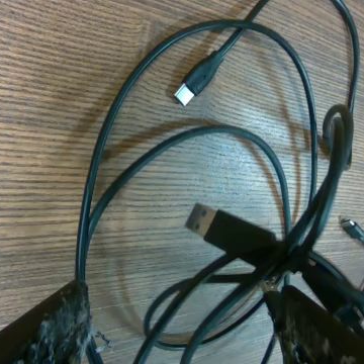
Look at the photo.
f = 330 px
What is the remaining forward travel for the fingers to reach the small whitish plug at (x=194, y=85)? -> 8.1 cm
